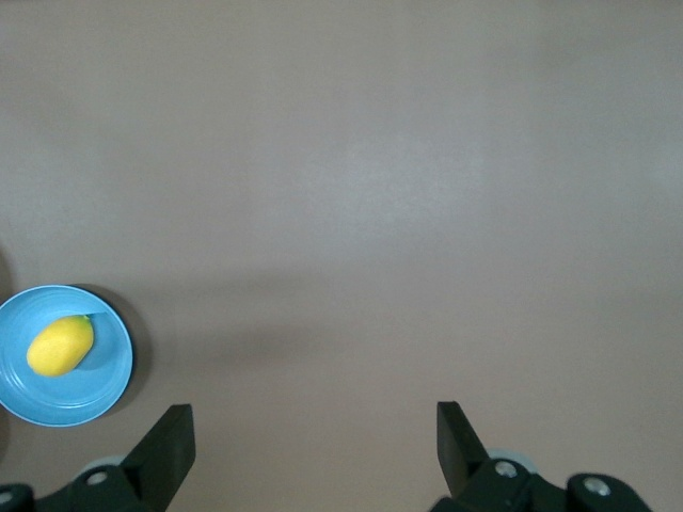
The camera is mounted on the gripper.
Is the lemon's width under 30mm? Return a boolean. False
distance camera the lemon ~532mm
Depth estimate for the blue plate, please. ~590mm
